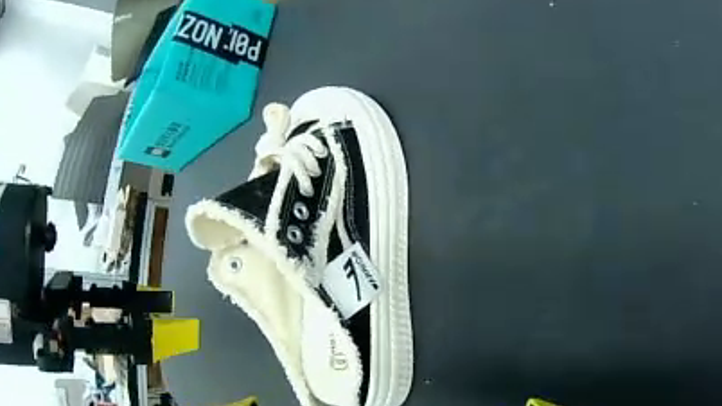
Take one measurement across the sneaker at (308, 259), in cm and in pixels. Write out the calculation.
Physical size ≈ 14.1 cm
Edges: (208, 263), (406, 257)
Size in pixels = √((406 - 208)² + (263 - 257)²) = 198 px
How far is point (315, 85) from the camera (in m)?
0.373
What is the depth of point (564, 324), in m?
0.185
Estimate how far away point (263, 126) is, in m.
0.442
